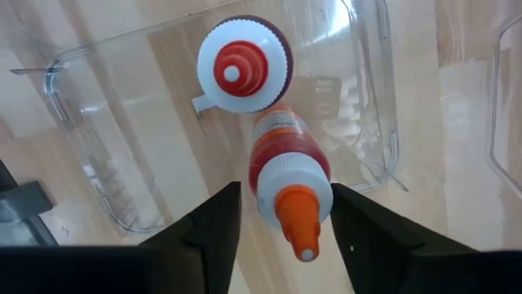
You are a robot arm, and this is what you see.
[request] How far are the tips of the gripper jaws from the orange-capped bottle near 289,172 in cm? A rough figure will do. Answer in JSON.
[reply] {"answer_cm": 2}
